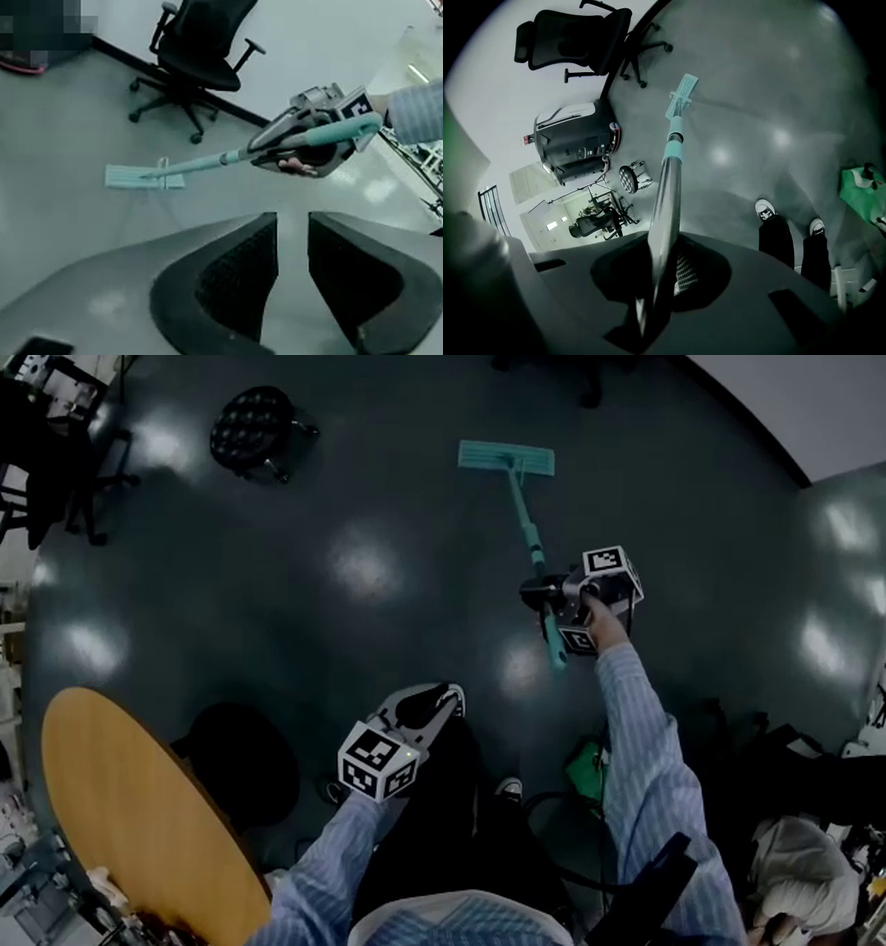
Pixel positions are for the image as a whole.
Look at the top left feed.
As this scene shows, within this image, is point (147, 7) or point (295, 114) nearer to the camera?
point (295, 114)

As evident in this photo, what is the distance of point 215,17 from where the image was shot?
1251mm

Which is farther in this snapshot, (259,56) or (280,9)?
(259,56)

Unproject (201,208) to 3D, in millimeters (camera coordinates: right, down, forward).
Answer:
(-96, 147, 1097)

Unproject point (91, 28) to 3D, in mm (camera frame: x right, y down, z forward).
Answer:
(-1095, -1044, 1409)

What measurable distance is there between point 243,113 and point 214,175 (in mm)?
845

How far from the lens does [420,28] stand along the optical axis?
2.305 meters

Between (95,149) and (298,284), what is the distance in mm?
1121

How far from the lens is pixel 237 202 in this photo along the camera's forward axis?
1220 mm

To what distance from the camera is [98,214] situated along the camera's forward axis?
848 millimetres

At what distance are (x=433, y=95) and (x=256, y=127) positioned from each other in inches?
69.98

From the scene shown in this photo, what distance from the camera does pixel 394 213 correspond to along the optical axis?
1902 millimetres

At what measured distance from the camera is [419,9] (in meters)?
1.034

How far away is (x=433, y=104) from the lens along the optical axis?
0.192m

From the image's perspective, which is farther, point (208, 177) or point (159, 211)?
point (208, 177)

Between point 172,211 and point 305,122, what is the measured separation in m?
0.827

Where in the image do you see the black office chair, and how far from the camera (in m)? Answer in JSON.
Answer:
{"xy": [202, 35], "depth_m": 1.314}

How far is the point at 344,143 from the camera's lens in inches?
9.74
